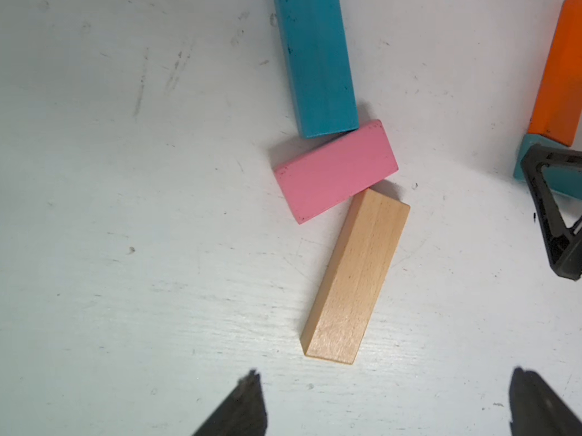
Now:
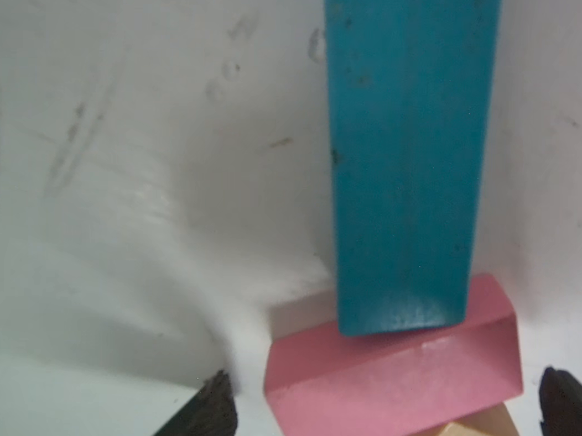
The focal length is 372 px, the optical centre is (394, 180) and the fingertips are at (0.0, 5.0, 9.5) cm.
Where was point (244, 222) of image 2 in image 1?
[251, 102]
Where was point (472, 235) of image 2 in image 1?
[351, 81]
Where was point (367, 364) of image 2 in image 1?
[321, 152]
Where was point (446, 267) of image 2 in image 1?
[344, 98]
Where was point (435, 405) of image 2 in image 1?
[358, 177]
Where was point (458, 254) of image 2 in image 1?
[347, 91]
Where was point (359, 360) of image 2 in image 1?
[316, 151]
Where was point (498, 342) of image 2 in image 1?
[379, 139]
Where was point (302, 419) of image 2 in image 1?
[294, 188]
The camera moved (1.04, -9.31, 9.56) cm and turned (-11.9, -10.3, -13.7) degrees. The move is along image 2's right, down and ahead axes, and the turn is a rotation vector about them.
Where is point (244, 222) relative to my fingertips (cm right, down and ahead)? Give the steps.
Match in image 1: (251, 102)
Lens distortion: small
With the camera's turn undone = (251, 102) rotated by (11.9, 10.3, 13.7) degrees = (347, -3)
Parallax in y = -3 − 222 = -225 px
Pixels from centre = -3 − 180 = -183 px
Depth = (focal length × move down − pixels from centre × move ahead) ÷ parallax = (372 × (-9.31) − (-183) × 9.56) ÷ (-225) = (-3463.32 − (-1749.48)) ÷ (-225) = -1713.84 ÷ (-225) = 7.6 cm
Right of the camera = (x − centre x) × depth ÷ focal length = (244 − 394) × 7.6 ÷ 372 = -3.1 cm
Down from the camera = (y − centre y) × depth ÷ focal length = (222 − 180) × 7.6 ÷ 372 = 0.9 cm
From the fingertips = (right, down, depth) − fingertips = (-3.1, 0.9, 7.6) − (0.0, 5.0, 9.5) = (-3.1, -4.1, -1.9) cm
Between the fingers? no
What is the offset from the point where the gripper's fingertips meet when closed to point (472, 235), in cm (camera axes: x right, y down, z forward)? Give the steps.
Match in image 1: (351, 81)
Lens distortion: small
With the camera's turn undone = (351, 81) rotated by (11.9, 10.3, 13.7) degrees = (454, -8)
Parallax in y = -8 − 235 = -243 px
Pixels from centre = -8 − 180 = -188 px
Depth = (focal length × move down − pixels from centre × move ahead) ÷ parallax = (372 × (-9.31) − (-188) × 9.56) ÷ (-243) = (-3463.32 − (-1797.28)) ÷ (-243) = -1666.04 ÷ (-243) = 6.9 cm
Right of the camera = (x − centre x) × depth ÷ focal length = (472 − 394) × 6.9 ÷ 372 = 1.4 cm
Down from the camera = (y − centre y) × depth ÷ focal length = (235 − 180) × 6.9 ÷ 372 = 1.0 cm
From the fingertips = (right, down, depth) − fingertips = (1.4, 1.0, 6.9) − (0.0, 5.0, 9.5) = (1.4, -4.0, -2.6) cm
Between the fingers? no
